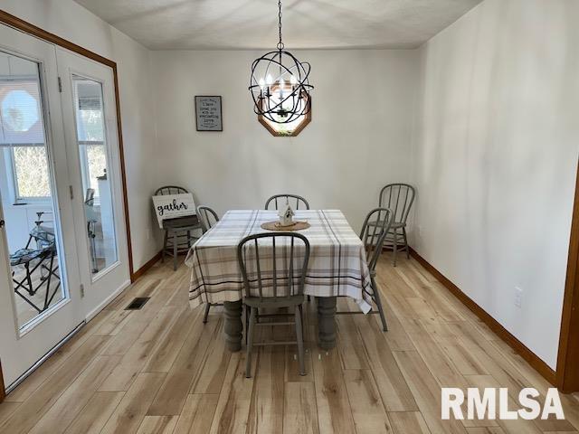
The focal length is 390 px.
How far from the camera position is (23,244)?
8.08 feet

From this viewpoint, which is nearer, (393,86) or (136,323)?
(136,323)

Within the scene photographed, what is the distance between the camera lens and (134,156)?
405 cm

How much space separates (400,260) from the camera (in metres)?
4.64

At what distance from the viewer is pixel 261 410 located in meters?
2.02

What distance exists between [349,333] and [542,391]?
47.4 inches

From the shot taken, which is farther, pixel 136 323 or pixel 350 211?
pixel 350 211

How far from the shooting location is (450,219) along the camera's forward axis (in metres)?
3.63

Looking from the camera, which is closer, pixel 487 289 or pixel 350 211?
pixel 487 289

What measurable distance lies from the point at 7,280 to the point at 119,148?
1819mm

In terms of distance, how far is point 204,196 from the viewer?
482cm

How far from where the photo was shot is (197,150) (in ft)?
15.5

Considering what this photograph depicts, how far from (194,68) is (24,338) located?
3396 millimetres

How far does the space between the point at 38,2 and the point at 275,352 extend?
275 centimetres

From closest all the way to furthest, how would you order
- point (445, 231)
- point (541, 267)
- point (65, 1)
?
point (541, 267) < point (65, 1) < point (445, 231)

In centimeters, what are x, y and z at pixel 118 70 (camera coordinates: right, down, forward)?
(-164, -139, 368)

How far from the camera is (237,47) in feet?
14.4

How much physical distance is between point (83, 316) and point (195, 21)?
8.68 ft

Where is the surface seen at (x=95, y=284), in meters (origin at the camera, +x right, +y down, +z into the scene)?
(-1.60, 0.56, 3.18)

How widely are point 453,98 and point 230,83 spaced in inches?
98.8

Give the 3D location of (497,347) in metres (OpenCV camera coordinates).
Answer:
(1.41, 0.89, 2.62)

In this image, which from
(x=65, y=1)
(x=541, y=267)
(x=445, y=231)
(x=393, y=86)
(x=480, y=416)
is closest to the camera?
(x=480, y=416)

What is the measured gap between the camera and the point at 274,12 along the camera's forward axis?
10.5 ft
